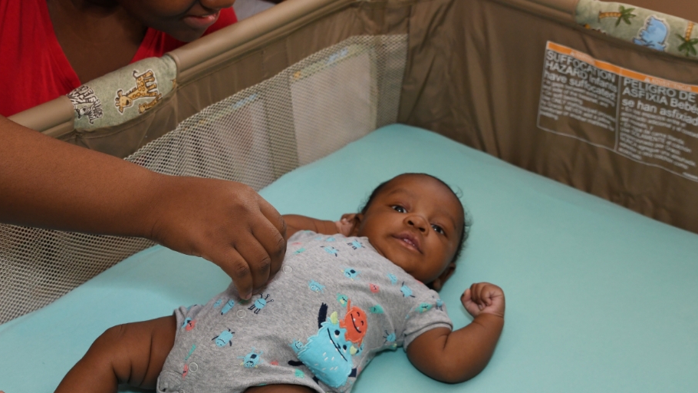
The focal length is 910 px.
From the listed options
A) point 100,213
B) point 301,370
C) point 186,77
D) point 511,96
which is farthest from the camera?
point 511,96

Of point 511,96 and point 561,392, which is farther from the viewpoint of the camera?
point 511,96

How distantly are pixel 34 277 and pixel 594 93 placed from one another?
881mm

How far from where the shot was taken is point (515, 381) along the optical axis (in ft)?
3.82

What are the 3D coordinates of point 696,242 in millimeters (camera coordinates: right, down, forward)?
(515, 66, 1398)

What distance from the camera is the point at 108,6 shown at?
114 cm

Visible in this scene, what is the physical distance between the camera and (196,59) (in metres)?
1.24

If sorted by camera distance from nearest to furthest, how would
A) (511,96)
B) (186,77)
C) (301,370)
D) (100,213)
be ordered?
(100,213) < (301,370) < (186,77) < (511,96)

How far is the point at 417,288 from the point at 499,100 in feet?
1.65

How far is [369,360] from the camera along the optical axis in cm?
118

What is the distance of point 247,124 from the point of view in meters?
1.41

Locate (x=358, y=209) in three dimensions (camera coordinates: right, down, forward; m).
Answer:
(0.01, 0.02, 1.46)

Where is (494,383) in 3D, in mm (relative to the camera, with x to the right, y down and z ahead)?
(179, 231, 1160)

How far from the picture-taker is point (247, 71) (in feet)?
4.47

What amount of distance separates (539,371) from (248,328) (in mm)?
383

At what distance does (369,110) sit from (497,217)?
1.09 feet

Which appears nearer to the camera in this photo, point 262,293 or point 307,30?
point 262,293

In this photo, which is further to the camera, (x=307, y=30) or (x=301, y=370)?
(x=307, y=30)

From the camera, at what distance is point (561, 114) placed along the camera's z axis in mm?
1509

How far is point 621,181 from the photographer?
58.5 inches

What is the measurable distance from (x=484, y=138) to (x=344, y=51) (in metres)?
0.30

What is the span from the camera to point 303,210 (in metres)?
1.44

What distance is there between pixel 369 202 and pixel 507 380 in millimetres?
330
